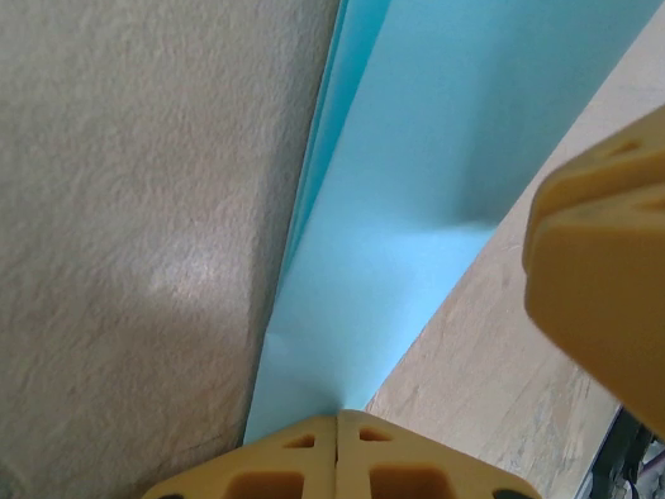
Report the point-to-point distance between the spot at pixel column 250, row 473 and the spot at pixel column 270, row 429. (in centimeters) Tell me briefly.
Approximately 1.2 cm.

I'd like to know the distance between the spot at pixel column 242, row 38 and the spot at pixel column 224, row 28. (in centimeters) Answer in a sentence.
My estimate is 0.3 cm.

Along the camera's viewing axis, how much farther is the spot at pixel column 628, row 120 than the spot at pixel column 250, row 473? (in centimeters) Tell me briefly.
12.5 cm farther.

From the camera, how far is the spot at pixel column 224, row 28? (in centimeters) Tell me briefly.
Approximately 6.2 cm.

